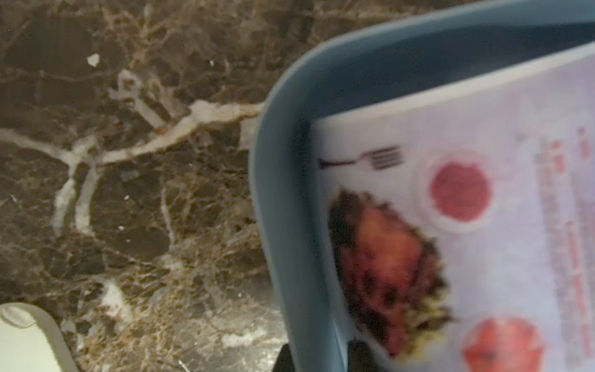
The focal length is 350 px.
Depth of the surface at [120, 156] from the viewer?
[A] 70 millimetres
[B] 40 millimetres
[C] 120 millimetres
Answer:
C
Give me the range from the camera to the surface at [122, 322].
[A] 131 millimetres
[B] 62 millimetres
[C] 29 millimetres
Answer:
A
How far are the surface at [250, 80] and the surface at [121, 188] from each other?
[A] 56 millimetres
[B] 79 millimetres
Answer:
A
What distance separates the surface at [250, 80] from the camera?
[A] 244 millimetres
[B] 51 millimetres
[C] 531 millimetres
[D] 112 millimetres
Answer:
D
For the log: distance between the surface at [122, 322] and the surface at [120, 156]?
[A] 105 millimetres
[B] 199 millimetres
[C] 55 millimetres
[D] 29 millimetres
Answer:
C
Find the depth of the surface at [11, 304].
[A] 235 millimetres
[B] 128 millimetres
Answer:
B
What distance is there between the surface at [11, 304] and the surface at [169, 159]?
[A] 72 millimetres
[B] 46 millimetres
Answer:
A
